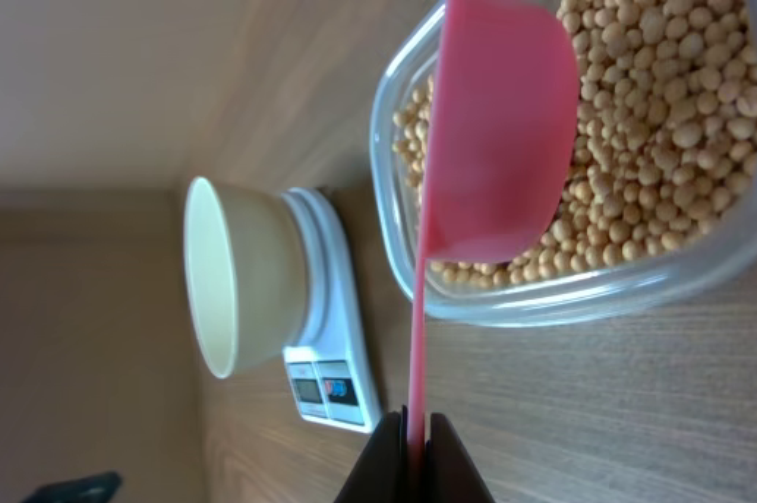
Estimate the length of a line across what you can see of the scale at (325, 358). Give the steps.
Physical size ≈ 21.1 cm
Opposite edges: (292, 189), (341, 427)
Size in pixels = sqrt((341 - 292)^2 + (427 - 189)^2) = 243 px
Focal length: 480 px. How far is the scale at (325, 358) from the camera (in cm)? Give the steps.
Distance from the camera = focal length * physical size / size in pixels = 480 * 21.1 / 243 = 41.7 cm
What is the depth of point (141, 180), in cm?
103.7
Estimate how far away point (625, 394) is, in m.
0.205
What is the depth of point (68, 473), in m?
0.949
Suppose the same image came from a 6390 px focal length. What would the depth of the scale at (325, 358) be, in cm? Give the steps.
Distance from the camera = focal length * physical size / size in pixels = 6390 * 21.1 / 243 = 554.9 cm
